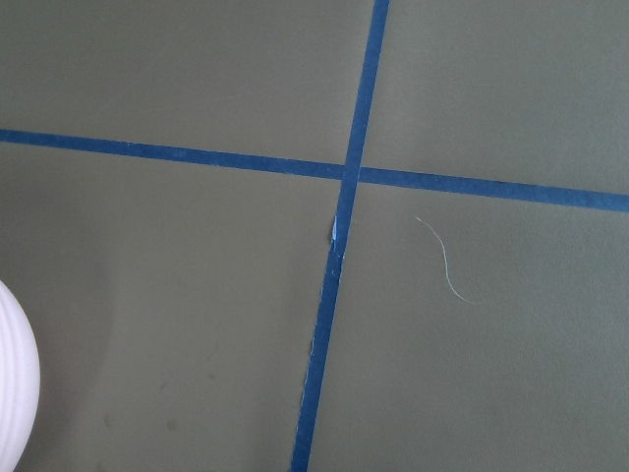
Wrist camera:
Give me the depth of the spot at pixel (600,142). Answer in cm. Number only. 26.7
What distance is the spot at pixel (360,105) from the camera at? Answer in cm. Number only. 29.9
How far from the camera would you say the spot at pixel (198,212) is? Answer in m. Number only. 0.304
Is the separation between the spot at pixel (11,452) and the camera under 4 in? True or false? False
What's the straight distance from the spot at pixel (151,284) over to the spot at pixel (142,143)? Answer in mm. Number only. 102
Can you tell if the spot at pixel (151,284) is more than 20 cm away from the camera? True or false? True
